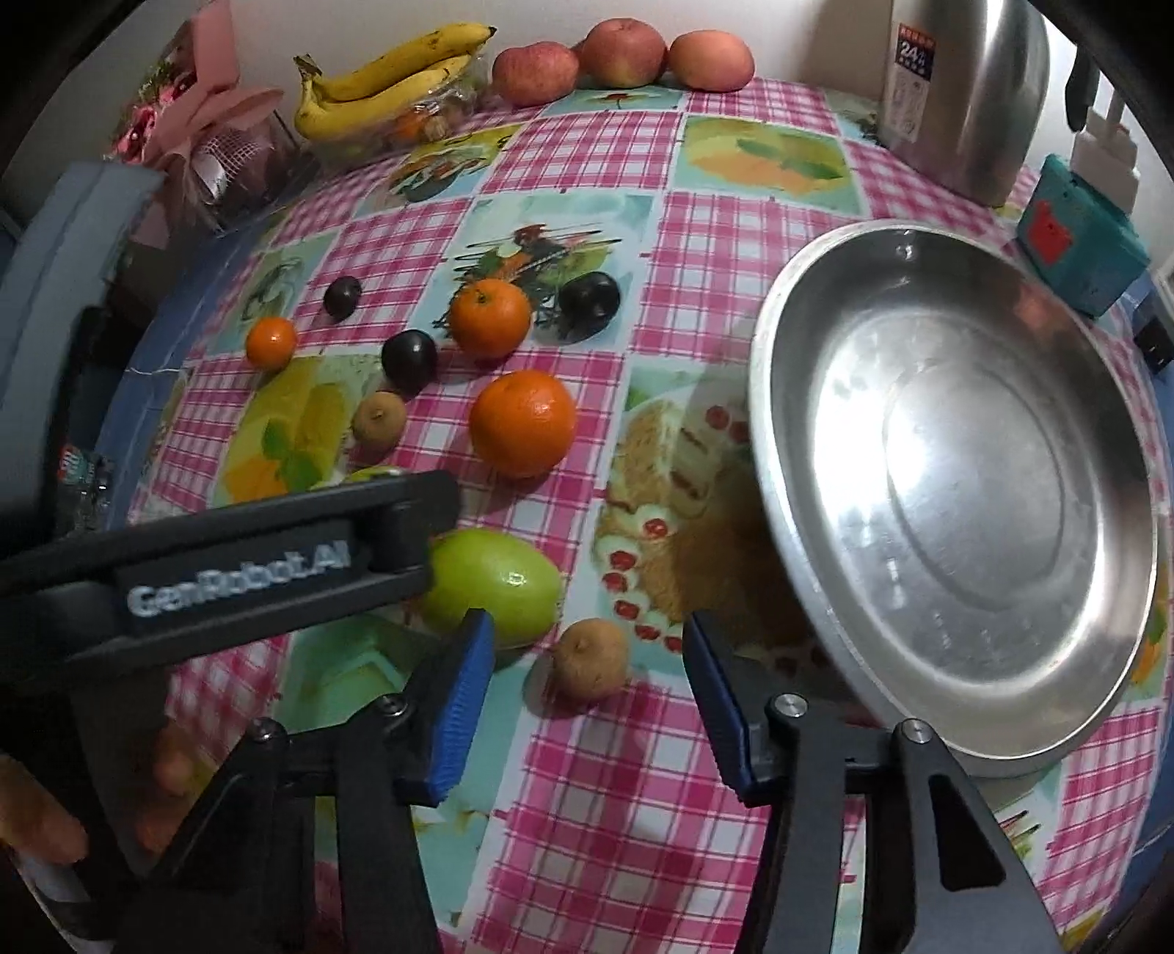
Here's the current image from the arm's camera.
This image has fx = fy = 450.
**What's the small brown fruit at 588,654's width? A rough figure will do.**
2 centimetres

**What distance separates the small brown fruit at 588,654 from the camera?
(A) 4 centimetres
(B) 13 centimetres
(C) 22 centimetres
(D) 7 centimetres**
B

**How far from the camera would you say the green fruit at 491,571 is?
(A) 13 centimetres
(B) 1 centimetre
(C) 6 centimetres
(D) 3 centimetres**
A

